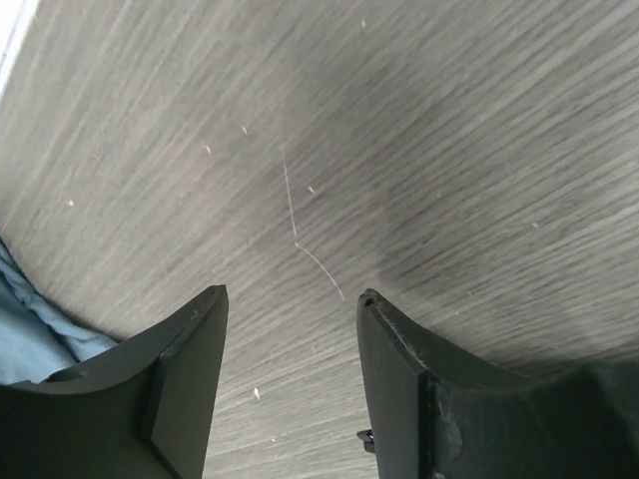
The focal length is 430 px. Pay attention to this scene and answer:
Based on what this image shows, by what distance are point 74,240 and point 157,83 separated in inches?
4.65

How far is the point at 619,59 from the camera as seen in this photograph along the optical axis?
107mm

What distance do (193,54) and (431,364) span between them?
141 mm

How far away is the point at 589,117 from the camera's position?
0.113 metres

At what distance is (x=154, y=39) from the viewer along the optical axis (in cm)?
16.8

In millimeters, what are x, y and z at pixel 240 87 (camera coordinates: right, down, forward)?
(-29, -56, 157)

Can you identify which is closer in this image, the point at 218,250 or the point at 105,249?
the point at 218,250

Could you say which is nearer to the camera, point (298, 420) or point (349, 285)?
point (349, 285)

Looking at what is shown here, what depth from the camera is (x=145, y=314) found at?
0.757 feet

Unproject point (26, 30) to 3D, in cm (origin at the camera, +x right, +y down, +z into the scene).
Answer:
(-14.1, -10.1, 20.0)

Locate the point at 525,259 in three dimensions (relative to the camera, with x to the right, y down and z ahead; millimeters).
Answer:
(62, 6, 132)

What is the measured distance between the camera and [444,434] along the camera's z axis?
62 millimetres

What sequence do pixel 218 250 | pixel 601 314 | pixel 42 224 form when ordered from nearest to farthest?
pixel 601 314 < pixel 218 250 < pixel 42 224

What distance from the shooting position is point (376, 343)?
0.369 ft

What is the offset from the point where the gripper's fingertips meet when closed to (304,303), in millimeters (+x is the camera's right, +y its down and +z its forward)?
(4, 7, 28)

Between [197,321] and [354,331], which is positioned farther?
[354,331]

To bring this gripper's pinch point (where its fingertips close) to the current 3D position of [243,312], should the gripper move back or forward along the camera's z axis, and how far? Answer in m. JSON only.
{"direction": "forward", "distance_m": 0.047}

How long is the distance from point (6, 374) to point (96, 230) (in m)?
0.151

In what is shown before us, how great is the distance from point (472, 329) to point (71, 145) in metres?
0.205

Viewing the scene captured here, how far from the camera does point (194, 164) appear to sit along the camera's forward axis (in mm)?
179

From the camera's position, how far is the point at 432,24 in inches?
4.84

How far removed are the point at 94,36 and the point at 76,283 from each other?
0.144m

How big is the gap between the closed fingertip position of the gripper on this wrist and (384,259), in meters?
0.036

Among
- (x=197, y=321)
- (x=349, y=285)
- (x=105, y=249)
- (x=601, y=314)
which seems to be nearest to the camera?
(x=197, y=321)

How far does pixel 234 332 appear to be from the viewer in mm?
202

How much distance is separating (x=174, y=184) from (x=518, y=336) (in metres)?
0.148

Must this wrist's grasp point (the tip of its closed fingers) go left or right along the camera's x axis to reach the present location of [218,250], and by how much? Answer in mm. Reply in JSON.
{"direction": "left", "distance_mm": 34}
